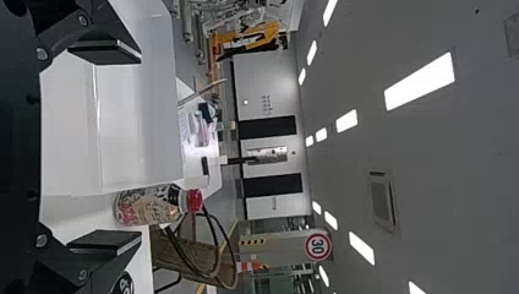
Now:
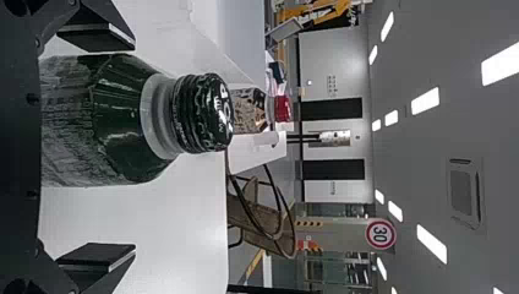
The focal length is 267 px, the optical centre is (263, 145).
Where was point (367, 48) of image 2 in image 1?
[297, 69]
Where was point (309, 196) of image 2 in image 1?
[251, 213]
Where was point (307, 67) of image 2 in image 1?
[243, 88]
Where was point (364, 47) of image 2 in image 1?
[293, 68]
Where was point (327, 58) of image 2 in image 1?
[261, 79]
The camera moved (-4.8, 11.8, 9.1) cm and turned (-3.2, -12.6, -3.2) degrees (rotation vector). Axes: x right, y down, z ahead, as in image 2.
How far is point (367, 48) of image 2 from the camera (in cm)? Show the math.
Match in image 1: (297, 69)
Lens distortion: small
Corrected for the turn = (297, 69) rotated by (3.2, 12.6, 3.2) degrees = (366, 52)
Shift in y = 52 − 48 = 4 px, too small to triangulate
Estimated depth ≈ 702.9 cm
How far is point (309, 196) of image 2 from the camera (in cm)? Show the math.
Match in image 1: (251, 213)
Lens distortion: small
Corrected for the turn = (251, 213) rotated by (3.2, 12.6, 3.2) degrees = (307, 199)
Shift in y = 199 − 196 = 3 px, too small to triangulate
Estimated depth ≈ 730.1 cm
